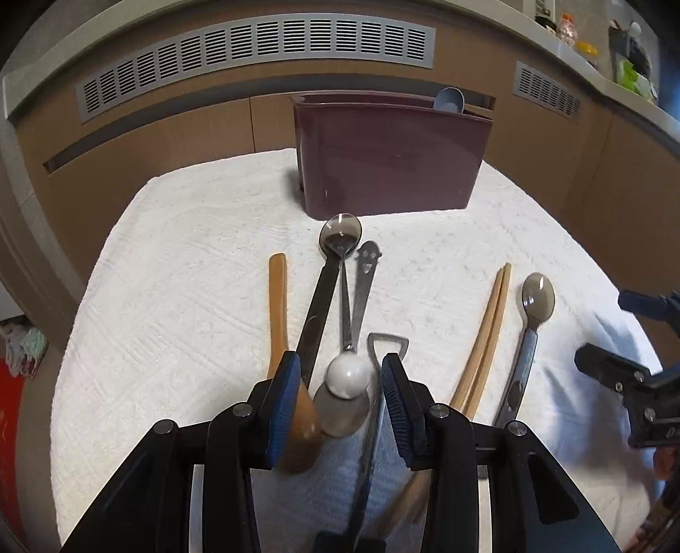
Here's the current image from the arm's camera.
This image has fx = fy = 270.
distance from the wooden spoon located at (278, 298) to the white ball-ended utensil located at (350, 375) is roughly 7.3 cm
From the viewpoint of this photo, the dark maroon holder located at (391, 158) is 20.8 cm away.
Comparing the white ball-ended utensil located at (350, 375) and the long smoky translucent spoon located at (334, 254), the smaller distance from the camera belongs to the white ball-ended utensil.
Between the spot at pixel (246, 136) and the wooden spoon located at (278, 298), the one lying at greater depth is the spot at pixel (246, 136).
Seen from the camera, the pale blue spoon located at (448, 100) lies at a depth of 23.6 cm.
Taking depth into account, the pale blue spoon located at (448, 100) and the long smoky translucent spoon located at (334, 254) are 22.2 cm apart.
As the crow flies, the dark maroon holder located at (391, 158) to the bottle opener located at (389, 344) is 15.0 cm.
